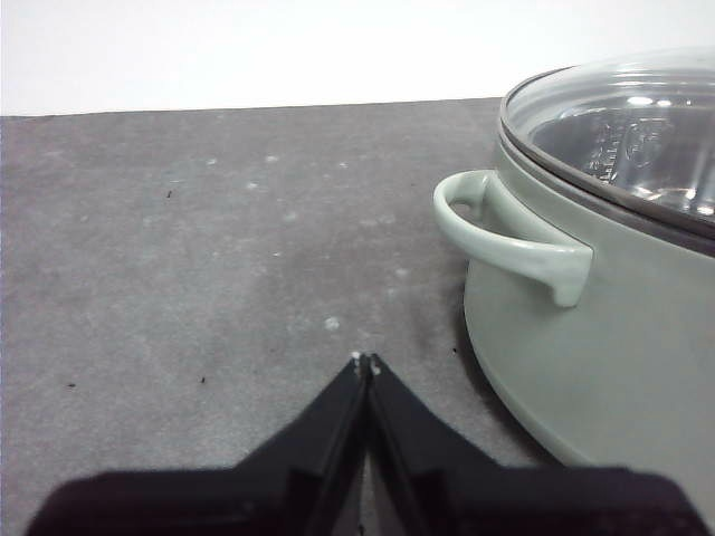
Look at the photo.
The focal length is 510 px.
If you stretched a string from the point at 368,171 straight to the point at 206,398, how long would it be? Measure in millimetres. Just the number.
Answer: 325
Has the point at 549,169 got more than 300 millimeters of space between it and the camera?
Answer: no
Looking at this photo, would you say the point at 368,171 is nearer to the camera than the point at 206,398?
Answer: no
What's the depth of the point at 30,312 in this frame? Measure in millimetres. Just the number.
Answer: 341
